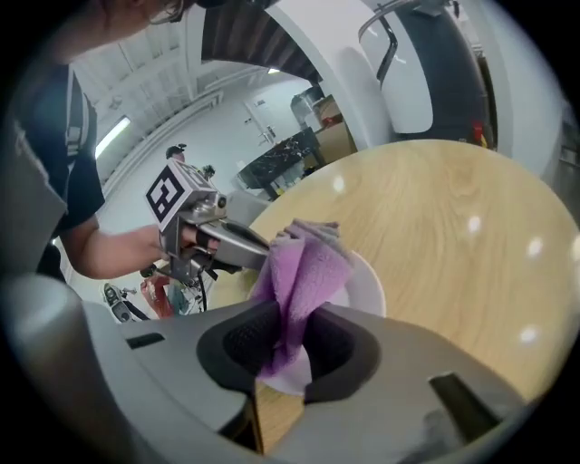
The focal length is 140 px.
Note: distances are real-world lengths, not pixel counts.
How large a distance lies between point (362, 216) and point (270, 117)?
4.162m

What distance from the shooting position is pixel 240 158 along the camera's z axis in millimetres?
2984

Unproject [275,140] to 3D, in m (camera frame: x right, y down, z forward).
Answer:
(-0.351, -2.461, 3.230)

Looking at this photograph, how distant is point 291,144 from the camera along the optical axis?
71.7 centimetres

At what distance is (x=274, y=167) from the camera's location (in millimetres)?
709

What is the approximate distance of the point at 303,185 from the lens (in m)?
0.386

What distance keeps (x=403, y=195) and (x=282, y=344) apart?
227mm

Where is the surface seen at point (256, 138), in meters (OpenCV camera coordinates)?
(-0.831, -2.374, 3.001)

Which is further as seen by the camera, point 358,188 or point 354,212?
point 358,188

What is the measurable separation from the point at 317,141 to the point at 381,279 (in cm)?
94.9

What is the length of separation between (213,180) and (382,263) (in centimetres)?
352.9

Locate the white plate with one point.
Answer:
(371, 284)

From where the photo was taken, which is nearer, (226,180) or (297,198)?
(297,198)

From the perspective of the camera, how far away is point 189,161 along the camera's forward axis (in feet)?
8.201

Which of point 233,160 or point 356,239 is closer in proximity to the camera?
point 356,239

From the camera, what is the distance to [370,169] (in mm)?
252

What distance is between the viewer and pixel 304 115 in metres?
1.717

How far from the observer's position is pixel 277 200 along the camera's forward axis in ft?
1.330
